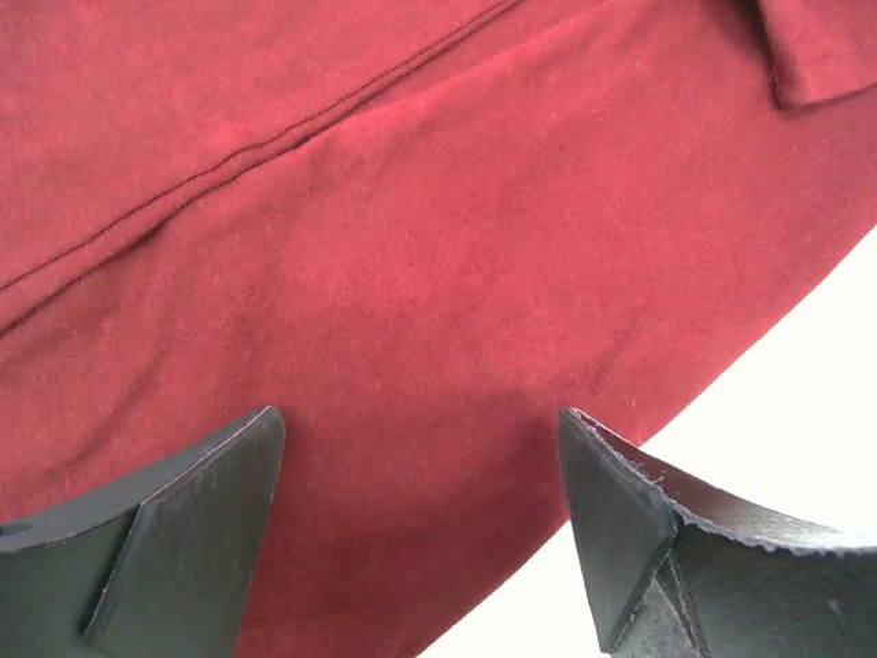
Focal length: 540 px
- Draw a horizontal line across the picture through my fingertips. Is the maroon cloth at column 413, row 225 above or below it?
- Above.
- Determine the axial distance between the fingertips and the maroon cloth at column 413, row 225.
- 2.2 inches forward.
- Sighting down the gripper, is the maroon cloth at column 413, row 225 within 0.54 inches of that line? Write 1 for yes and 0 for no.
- 0
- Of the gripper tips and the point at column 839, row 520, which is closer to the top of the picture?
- The gripper tips.
